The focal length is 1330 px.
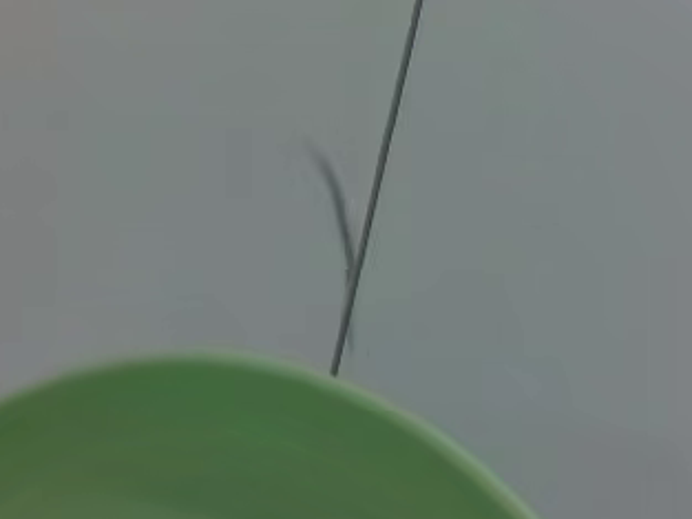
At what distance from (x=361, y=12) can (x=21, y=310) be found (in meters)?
0.22

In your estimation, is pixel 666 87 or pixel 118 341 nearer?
pixel 666 87

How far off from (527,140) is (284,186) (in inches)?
4.50

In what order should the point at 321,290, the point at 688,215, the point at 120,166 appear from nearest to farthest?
the point at 688,215 < the point at 321,290 < the point at 120,166

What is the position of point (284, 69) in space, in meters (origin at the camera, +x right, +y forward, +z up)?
(-0.028, 0.613, 0.087)

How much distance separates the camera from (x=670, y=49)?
527 mm

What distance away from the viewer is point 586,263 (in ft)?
1.70

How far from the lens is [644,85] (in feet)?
1.73

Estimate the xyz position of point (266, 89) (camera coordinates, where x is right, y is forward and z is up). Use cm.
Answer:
(-3.7, 61.5, 7.9)

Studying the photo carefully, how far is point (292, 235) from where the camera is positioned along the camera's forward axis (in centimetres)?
58.6

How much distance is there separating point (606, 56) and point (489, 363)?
133 mm

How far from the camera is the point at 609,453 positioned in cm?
49.6

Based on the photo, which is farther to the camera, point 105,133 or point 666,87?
point 105,133

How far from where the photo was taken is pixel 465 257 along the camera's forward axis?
54.4 centimetres

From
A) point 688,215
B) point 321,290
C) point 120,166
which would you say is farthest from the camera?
point 120,166

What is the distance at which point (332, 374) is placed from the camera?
55.8 cm

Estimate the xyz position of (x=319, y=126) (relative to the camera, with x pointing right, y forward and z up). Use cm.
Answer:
(-1.2, 59.5, 5.9)

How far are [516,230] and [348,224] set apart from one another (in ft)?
0.25

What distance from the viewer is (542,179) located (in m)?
0.54

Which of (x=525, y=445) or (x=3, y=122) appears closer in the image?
(x=525, y=445)

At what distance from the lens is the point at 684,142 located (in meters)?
0.52

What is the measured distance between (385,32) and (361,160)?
0.198ft

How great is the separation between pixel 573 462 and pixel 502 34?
0.602ft
